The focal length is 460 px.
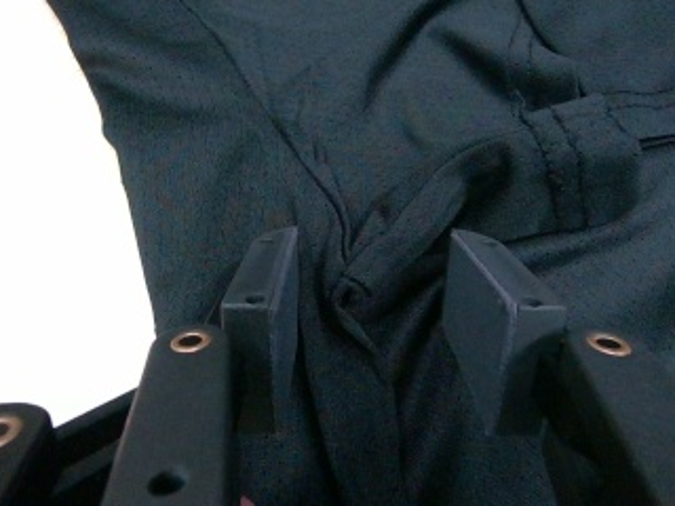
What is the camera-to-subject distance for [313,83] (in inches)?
6.50

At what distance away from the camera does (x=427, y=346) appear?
123mm

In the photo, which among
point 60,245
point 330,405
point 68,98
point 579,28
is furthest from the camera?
point 579,28

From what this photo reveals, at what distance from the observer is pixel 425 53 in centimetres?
17.4

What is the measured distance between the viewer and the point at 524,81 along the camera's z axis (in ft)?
0.55

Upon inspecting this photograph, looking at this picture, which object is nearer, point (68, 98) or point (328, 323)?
point (328, 323)

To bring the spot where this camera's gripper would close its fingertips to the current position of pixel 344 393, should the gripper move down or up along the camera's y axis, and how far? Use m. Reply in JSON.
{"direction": "down", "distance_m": 0.028}

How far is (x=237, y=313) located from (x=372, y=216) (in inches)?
2.74

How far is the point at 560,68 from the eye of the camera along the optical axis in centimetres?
16.4

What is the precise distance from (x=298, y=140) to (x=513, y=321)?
0.333 feet

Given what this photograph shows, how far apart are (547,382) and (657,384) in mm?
15

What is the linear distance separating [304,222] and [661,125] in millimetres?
134

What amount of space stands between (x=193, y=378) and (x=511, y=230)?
11.0cm

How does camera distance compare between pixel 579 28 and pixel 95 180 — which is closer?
pixel 95 180

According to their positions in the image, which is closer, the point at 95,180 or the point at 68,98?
the point at 95,180

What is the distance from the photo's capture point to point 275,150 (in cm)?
14.8

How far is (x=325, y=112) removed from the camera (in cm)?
16.0

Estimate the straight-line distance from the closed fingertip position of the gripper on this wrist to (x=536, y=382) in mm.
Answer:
47

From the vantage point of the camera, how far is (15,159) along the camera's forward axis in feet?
0.48

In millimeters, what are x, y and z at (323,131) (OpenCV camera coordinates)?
(-5, -41, 155)

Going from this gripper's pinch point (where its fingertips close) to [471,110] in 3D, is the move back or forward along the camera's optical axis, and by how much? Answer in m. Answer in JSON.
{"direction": "forward", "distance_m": 0.049}

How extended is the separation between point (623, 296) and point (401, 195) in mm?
68

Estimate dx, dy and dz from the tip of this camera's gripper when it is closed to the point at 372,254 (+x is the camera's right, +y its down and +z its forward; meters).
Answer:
(0.001, -0.006, 0.010)

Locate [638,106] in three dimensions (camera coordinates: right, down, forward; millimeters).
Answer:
(109, -53, 166)

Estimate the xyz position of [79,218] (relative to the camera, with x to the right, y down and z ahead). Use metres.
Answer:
(-0.079, -0.011, 0.137)

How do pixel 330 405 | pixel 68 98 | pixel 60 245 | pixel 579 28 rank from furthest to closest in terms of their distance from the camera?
pixel 579 28 → pixel 68 98 → pixel 60 245 → pixel 330 405

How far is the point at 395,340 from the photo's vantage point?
122 millimetres
